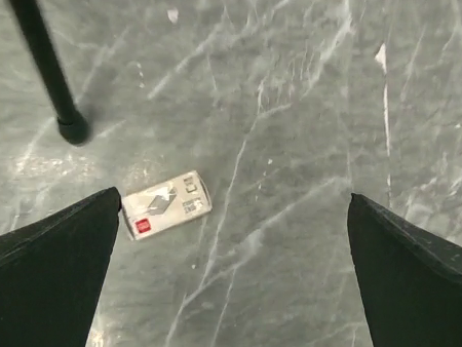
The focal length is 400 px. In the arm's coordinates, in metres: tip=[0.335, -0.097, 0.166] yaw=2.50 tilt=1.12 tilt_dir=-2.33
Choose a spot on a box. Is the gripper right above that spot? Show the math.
Box: pixel (165, 203)
Spot straight below the gripper: (195, 219)
Error right in the image ≈ -0.021 m
Error up in the image ≈ 0.009 m
Image right, in the arm's axes = (cos(yaw), sin(yaw)) = (cos(2.50), sin(2.50)) = (-0.801, 0.598)
Image up, in the arm's axes = (-sin(yaw), cos(yaw)) = (-0.598, -0.801)
Move = error right * image right + error up * image up = -0.021 * (-0.801, 0.598) + 0.009 * (-0.598, -0.801) = (0.011, -0.020) m
Target = tip + move = (0.335, -0.097) + (0.011, -0.020) = (0.346, -0.117) m
Distance to move = sqrt(0.011^2 + (-0.020)^2) = 0.023 m
Lined up (within 0.02 m)? 0.023 >= 0.02, so no
